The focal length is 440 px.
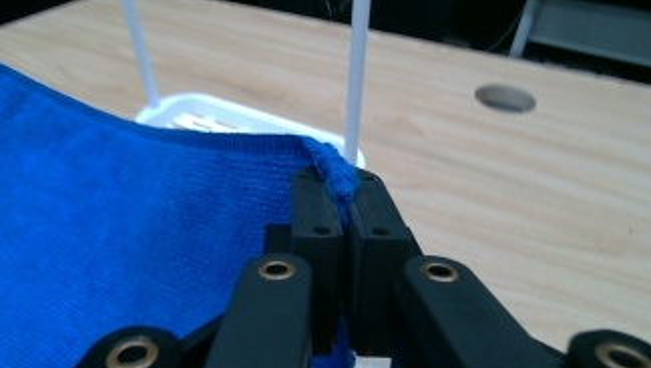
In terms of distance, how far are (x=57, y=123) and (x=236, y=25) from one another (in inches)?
13.61

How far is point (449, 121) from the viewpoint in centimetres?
35.3

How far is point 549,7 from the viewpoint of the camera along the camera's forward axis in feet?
4.683

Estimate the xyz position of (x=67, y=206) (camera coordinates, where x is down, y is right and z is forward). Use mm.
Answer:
(10, -115, 186)

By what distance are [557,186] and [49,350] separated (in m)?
0.299

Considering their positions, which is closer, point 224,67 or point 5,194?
point 5,194

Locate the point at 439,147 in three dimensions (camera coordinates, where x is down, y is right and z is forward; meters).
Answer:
(-0.026, 0.082, 0.326)

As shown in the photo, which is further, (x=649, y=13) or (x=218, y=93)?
(x=649, y=13)

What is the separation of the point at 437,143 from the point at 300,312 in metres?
0.286

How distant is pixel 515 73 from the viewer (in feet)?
1.385

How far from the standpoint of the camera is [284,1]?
1516 mm

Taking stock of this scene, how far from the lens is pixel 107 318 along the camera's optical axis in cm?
16.8

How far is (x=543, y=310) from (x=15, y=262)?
24.4cm

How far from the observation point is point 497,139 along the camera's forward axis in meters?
0.335

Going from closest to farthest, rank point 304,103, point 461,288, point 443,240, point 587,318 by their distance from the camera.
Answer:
point 461,288 → point 587,318 → point 443,240 → point 304,103

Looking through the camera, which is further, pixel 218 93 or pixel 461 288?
pixel 218 93

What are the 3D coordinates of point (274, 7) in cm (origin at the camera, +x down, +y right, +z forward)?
(-62.1, -18.2, 152.5)

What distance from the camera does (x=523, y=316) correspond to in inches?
8.53

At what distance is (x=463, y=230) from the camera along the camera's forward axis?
0.261 meters

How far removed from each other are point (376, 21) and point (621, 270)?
6.293 feet

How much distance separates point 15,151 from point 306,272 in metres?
0.191

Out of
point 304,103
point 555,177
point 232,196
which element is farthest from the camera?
point 304,103

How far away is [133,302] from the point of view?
16.9 centimetres
